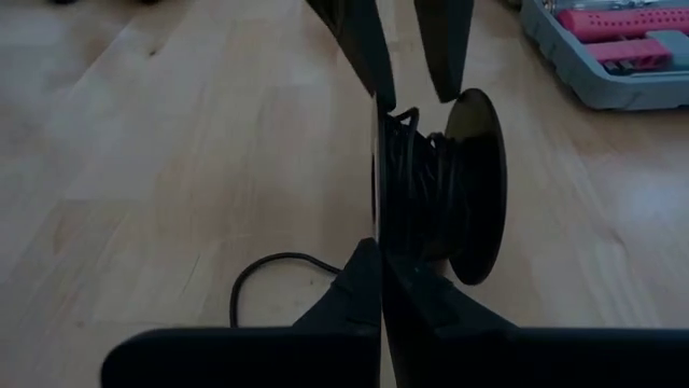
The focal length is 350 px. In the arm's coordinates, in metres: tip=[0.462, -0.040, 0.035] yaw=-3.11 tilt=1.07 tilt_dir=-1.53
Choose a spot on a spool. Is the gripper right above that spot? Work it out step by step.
Spool: pixel (441, 183)
Going straight down, the gripper lands at: (375, 302)
Offset right in the picture ≈ 0.020 m
Offset up in the picture ≈ 0.019 m
Picture right, in the arm's axes = (cos(yaw), sin(yaw)) = (cos(-3.11), sin(-3.11)) = (-1.000, -0.032)
Picture up, in the arm's axes = (-sin(yaw), cos(yaw)) = (0.032, -1.000)
Move = offset right × picture right + offset up × picture up = 0.020 × (-1.000, -0.032) + 0.019 × (0.032, -1.000) = (-0.019, -0.020) m
Target = tip + move = (0.462, -0.040) + (-0.019, -0.020) = (0.443, -0.060) m
Distance to move = √((-0.019)² + (-0.020)²) = 0.028 m
Lined up (within 0.02 m)? 0.028 ≥ 0.02, so no
